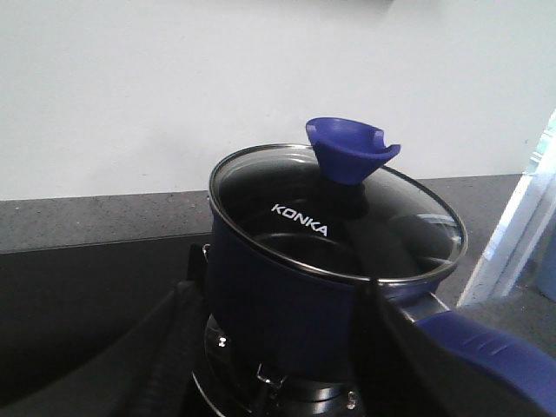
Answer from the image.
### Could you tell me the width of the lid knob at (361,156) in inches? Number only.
1.7

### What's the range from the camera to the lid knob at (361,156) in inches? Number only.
9.3

